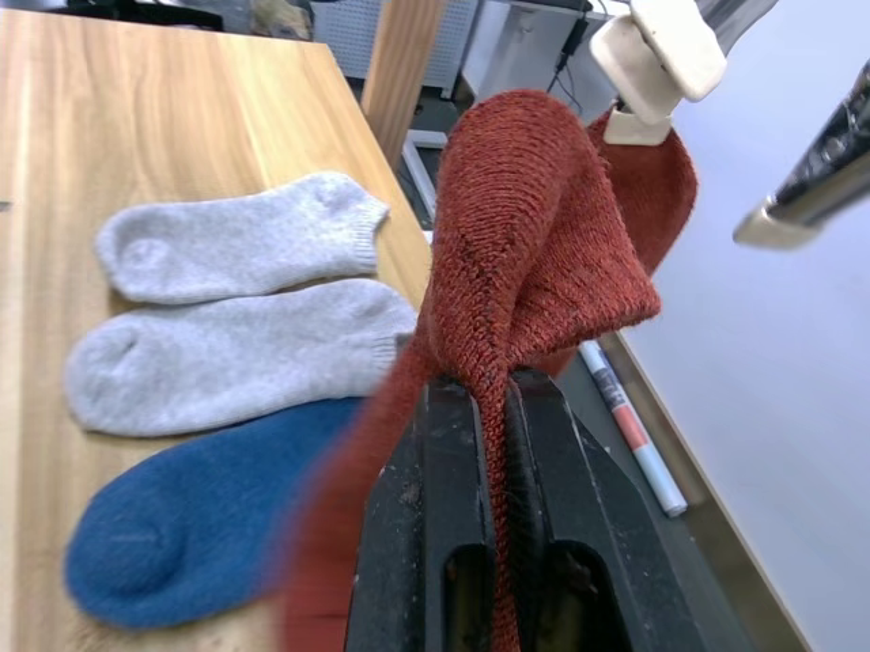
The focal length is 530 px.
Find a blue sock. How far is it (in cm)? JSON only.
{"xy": [173, 542], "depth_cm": 22.2}
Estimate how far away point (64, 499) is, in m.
0.231
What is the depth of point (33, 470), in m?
0.234
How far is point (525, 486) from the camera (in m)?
0.069
